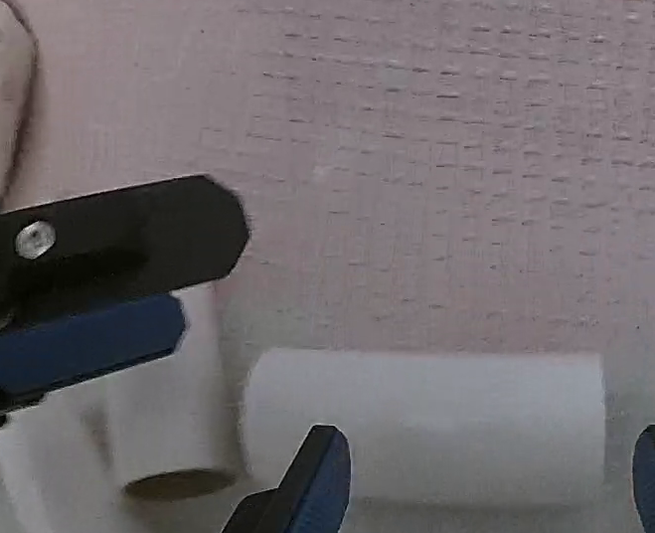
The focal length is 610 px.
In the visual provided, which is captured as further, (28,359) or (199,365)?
(199,365)

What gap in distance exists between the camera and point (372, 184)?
8.94 inches

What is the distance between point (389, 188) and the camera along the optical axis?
0.225 m

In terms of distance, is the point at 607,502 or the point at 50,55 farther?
the point at 50,55

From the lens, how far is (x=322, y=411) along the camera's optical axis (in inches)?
6.55

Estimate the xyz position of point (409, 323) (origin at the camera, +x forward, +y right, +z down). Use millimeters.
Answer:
(216, 29, 20)

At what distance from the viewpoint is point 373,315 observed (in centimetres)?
22.1

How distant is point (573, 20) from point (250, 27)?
4.73 inches

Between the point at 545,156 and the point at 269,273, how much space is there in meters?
0.113

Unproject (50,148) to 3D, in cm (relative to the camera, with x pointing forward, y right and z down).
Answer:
(30.4, -15.4, -6.2)

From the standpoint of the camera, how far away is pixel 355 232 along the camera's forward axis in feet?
0.755

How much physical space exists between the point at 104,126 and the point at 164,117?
0.135 feet

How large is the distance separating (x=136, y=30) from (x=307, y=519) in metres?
0.225

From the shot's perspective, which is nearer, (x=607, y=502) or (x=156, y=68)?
(x=607, y=502)

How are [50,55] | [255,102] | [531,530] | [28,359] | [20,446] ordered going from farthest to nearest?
[50,55]
[255,102]
[20,446]
[531,530]
[28,359]

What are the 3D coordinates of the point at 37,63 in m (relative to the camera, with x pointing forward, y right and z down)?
(0.291, -0.162, -0.106)

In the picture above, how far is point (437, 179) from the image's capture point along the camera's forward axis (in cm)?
21.7

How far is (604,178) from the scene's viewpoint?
0.195 metres

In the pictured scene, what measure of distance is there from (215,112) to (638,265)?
0.176m

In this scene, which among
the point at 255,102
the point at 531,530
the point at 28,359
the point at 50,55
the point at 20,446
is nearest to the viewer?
the point at 28,359

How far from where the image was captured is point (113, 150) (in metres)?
0.280

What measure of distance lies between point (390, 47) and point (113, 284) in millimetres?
149

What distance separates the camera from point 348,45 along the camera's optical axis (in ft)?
0.698
